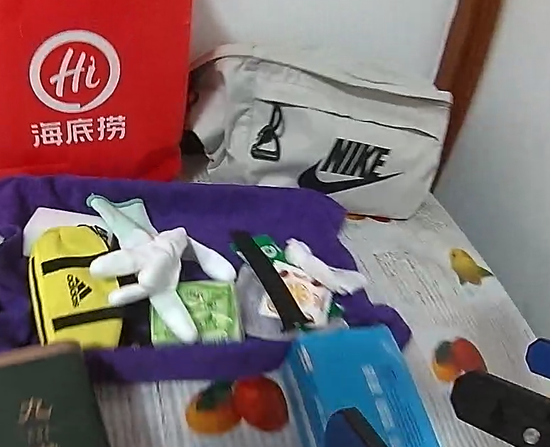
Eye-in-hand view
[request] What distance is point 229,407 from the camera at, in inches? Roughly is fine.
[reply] 12 in
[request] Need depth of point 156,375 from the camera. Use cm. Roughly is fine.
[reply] 31 cm
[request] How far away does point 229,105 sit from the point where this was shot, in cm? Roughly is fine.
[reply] 47 cm
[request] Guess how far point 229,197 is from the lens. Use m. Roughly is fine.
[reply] 0.48 m
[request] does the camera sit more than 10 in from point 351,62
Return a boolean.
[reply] true
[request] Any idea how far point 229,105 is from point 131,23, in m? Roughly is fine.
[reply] 0.15 m
